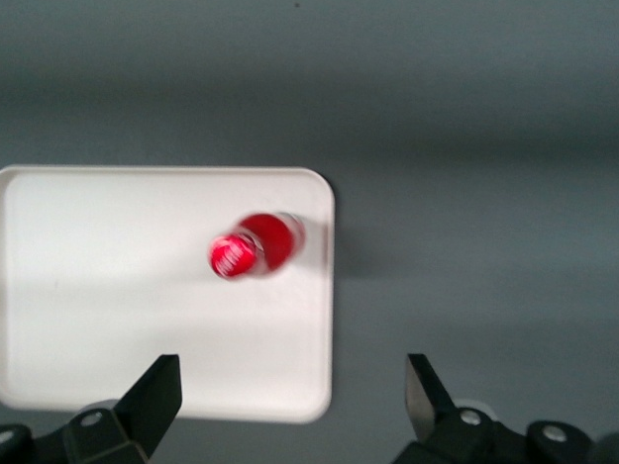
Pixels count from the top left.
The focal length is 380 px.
the tray near (110, 289) vs the bottle near (254, 246) farther: tray
the tray near (110, 289) / the bottle near (254, 246) distance (cm): 25
distance from camera to the spot at (268, 137) (cm): 40
camera-to-spot at (217, 341) distance (cm): 41
the spot at (217, 341) distance from the spot at (401, 33) (cm): 37
sensor-to-spot at (511, 62) distance (cm): 38
